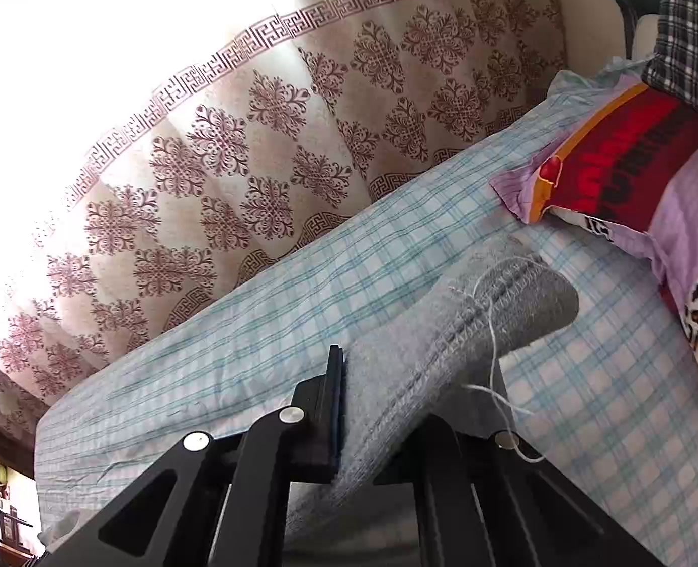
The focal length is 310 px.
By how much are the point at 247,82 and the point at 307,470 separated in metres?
0.53

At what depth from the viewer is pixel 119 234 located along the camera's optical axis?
49.5 cm

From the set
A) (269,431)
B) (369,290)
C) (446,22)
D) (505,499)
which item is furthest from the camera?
(446,22)

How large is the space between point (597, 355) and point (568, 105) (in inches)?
16.43

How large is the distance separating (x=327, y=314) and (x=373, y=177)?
0.35 meters

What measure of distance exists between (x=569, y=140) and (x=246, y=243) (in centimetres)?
57.7

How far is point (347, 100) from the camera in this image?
48.3cm

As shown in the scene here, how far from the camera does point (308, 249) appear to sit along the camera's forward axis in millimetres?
456

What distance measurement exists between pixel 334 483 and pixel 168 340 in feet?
1.63

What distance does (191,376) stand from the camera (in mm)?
395

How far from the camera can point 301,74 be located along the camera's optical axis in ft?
1.40

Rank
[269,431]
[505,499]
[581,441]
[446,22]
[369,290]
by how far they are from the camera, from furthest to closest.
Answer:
[446,22] → [369,290] → [581,441] → [269,431] → [505,499]

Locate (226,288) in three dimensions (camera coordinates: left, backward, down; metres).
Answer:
(0.270, -0.643, 0.013)

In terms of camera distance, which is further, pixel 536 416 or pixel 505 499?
pixel 536 416

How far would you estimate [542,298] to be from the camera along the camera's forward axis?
66mm

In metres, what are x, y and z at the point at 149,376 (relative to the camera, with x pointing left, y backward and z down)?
(0.339, -0.428, 0.161)

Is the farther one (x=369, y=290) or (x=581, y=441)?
(x=369, y=290)

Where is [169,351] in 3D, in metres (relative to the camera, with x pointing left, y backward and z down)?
(0.298, -0.443, 0.115)

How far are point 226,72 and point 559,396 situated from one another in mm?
599

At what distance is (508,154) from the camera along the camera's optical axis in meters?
0.35

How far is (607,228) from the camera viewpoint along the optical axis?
0.18m

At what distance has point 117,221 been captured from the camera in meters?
0.47

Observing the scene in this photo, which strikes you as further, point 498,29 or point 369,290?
point 498,29
